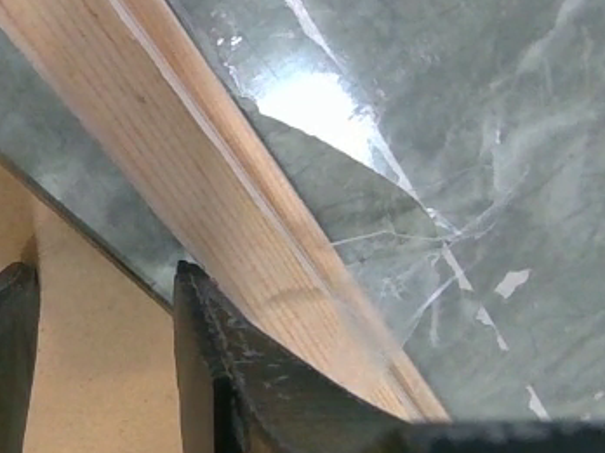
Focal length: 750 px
Question: what is distance of the surface at (124,294) to the camera
Use centimetres. Answer in JSON.
Answer: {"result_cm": 15.6}

Question: From where the camera stands, is the surface at (367,408) or the surface at (119,374) closer? Answer in JSON.
Answer: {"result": "surface at (367,408)"}

Question: From the camera, how far is the surface at (508,110), in centimetres? Answer in JSON.
Answer: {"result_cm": 15.8}

Question: Let me know the depth of the surface at (378,47). Use centimetres. Answer in JSON.
Answer: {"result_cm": 14.1}

Question: Say the depth of the surface at (343,18). Use centimetres. Answer in JSON.
Answer: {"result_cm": 13.5}

